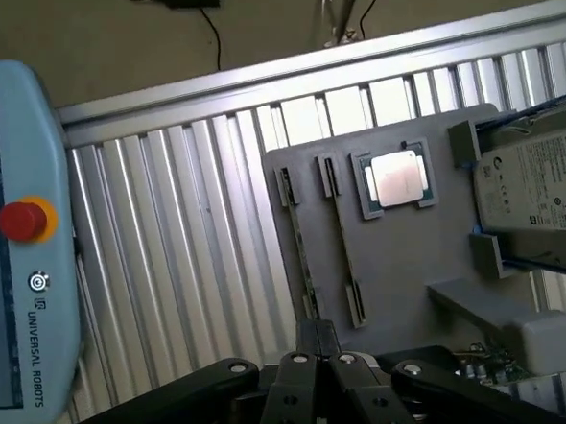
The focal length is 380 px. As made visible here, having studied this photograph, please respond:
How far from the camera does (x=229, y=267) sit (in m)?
0.335

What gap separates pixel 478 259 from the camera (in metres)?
0.319

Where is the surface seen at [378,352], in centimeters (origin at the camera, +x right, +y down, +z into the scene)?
(8.4, 12.4, 32.7)

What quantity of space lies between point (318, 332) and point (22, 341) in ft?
0.920

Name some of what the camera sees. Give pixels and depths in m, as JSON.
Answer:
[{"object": "red button", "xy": [22, 221], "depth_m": 0.273}, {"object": "processor chip", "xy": [398, 177], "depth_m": 0.312}, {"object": "silver hard drive", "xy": [538, 179], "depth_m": 0.241}, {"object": "ram", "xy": [300, 239], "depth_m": 0.325}, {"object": "ribbed metal table", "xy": [197, 247], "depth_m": 0.336}, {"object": "grey holder plate", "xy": [410, 266], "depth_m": 0.326}]

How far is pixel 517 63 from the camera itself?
0.333 m

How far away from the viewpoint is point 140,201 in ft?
1.100

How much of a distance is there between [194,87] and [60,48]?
1.120 m

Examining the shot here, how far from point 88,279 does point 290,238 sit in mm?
185

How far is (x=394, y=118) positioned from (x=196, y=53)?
1001 millimetres

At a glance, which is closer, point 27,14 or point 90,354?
point 90,354

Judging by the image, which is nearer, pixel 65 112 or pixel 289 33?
pixel 65 112

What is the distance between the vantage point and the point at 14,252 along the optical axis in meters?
0.294

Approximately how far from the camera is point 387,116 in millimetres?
332

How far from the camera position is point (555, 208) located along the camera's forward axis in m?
0.231

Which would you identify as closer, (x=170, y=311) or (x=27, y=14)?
(x=170, y=311)

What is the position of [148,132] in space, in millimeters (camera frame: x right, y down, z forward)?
(-119, -70, 334)

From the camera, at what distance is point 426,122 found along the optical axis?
32.5 centimetres
